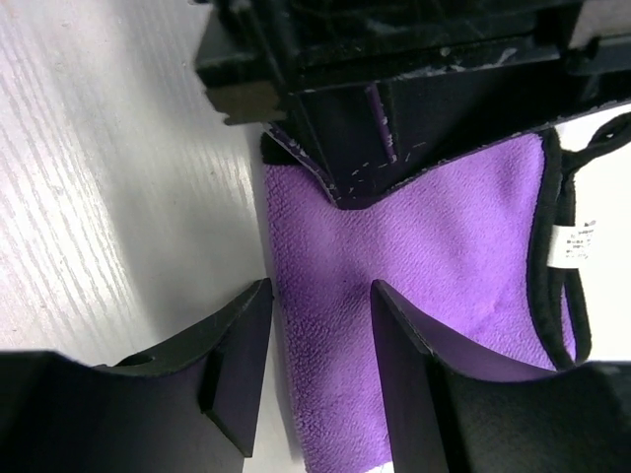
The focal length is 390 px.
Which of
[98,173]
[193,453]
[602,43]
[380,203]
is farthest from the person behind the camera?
[380,203]

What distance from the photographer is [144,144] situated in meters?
0.126

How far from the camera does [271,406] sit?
0.545ft

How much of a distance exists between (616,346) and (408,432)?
261 millimetres

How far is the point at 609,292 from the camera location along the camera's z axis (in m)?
0.250

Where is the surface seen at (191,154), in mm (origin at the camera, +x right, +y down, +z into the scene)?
(-45, -30, 133)

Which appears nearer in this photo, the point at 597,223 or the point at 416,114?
the point at 416,114

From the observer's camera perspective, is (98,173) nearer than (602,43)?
No

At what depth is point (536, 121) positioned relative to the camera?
82mm

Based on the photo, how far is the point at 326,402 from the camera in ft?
0.536

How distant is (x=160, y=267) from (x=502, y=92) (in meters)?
0.117

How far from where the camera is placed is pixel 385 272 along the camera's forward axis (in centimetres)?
15.9

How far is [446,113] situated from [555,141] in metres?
0.109

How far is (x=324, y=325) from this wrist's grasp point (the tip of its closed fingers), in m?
0.017

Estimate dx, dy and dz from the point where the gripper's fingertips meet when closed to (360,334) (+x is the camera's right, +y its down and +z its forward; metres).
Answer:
(0.017, 0.020, 0.011)

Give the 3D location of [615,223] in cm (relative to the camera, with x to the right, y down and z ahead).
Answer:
(18.2, -1.2, 23.8)

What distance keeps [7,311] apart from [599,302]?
1.006 feet

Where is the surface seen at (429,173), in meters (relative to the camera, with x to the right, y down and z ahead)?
(0.042, -0.027, 0.154)

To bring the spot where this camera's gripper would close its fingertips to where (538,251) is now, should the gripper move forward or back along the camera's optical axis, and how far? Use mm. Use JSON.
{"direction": "forward", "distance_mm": 36}

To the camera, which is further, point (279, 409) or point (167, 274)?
point (279, 409)

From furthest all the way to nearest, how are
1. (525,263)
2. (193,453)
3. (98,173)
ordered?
(525,263), (98,173), (193,453)

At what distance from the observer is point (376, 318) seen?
13.8 cm

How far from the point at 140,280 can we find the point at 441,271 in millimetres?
120

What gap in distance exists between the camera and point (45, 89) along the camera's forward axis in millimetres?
113

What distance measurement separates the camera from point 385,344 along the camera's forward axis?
0.385ft

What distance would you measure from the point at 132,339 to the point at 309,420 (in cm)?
7.9

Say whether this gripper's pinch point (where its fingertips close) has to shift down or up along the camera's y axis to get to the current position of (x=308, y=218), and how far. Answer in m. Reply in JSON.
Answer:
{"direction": "up", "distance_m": 0.027}
